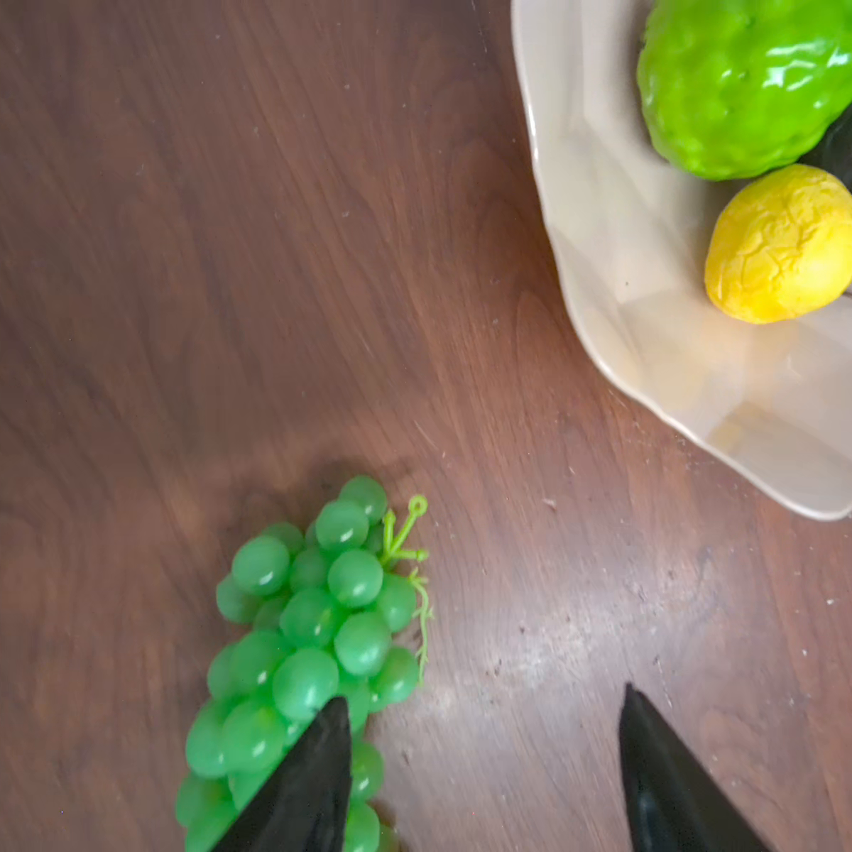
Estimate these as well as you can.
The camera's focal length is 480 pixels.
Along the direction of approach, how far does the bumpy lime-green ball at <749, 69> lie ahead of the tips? Still 13.0cm.
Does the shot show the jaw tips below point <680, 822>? No.
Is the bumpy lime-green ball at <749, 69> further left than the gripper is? No.
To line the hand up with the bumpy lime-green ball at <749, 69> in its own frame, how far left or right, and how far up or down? Move the gripper 8.8cm to the right and 12.0cm up.
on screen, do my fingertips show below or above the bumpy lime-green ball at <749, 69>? In the shot, the fingertips are below the bumpy lime-green ball at <749, 69>.
